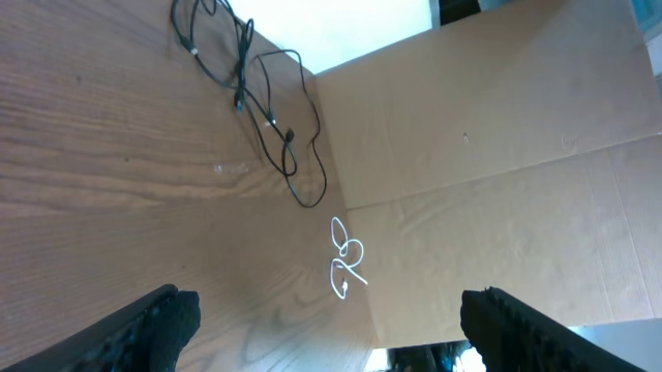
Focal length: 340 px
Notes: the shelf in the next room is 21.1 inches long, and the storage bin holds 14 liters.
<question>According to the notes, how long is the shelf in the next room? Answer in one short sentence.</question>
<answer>The shelf is 21.1 inches long.</answer>
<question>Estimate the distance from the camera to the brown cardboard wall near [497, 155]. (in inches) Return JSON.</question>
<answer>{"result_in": 33.0}</answer>
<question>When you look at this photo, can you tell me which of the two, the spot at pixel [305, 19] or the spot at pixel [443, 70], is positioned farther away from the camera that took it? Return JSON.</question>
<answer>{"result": "spot at pixel [443, 70]"}</answer>
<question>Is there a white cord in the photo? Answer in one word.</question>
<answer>Yes</answer>
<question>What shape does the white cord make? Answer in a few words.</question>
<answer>Loose, twisted loops</answer>
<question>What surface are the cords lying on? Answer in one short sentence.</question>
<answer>They are lying on a brown wood-grain surface.</answer>
